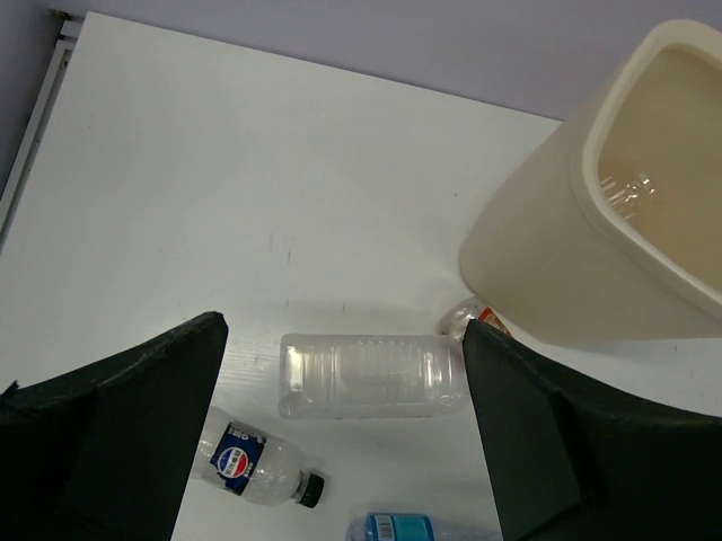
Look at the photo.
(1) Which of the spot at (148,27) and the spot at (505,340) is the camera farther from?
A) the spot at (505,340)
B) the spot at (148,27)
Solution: B)
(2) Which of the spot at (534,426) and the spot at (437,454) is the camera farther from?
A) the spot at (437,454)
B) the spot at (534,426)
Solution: A)
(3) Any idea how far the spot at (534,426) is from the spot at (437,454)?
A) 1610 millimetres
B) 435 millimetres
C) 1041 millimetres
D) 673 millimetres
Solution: B)
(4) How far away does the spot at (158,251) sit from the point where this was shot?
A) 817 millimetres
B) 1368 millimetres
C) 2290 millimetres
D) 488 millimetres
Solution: D)
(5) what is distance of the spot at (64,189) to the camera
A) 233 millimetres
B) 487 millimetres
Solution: B)
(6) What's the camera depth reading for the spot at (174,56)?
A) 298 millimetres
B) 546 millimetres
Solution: B)
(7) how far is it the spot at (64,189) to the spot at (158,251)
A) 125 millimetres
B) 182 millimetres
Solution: A)
